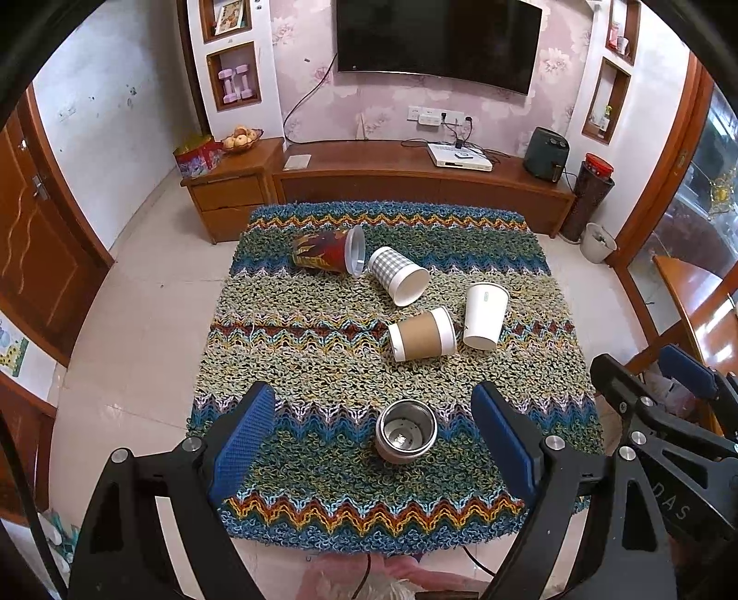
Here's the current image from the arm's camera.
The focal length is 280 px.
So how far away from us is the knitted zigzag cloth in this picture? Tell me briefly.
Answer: 41.1 cm from the camera.
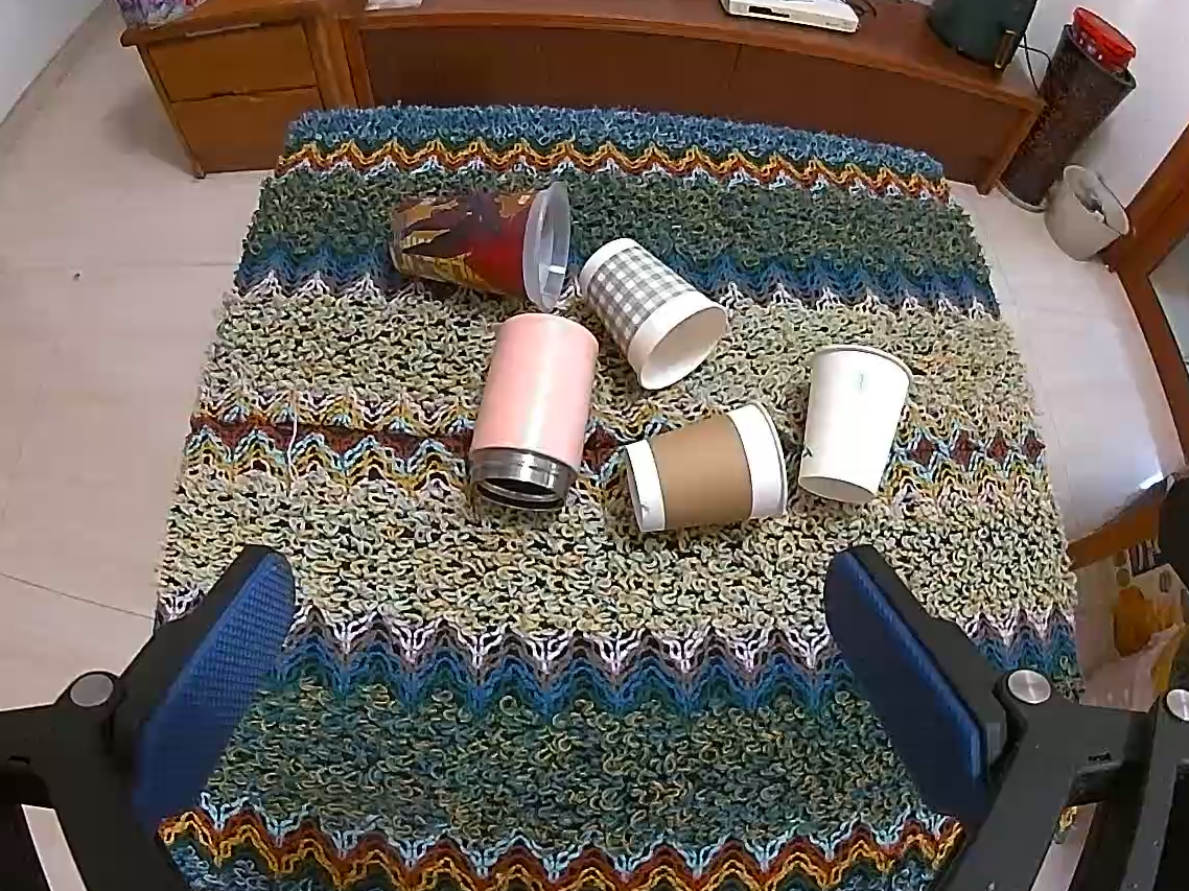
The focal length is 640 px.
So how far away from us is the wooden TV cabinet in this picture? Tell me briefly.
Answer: 125.5 cm from the camera.
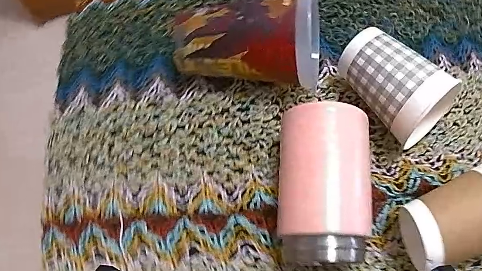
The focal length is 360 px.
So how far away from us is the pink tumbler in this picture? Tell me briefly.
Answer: 22.7 cm from the camera.
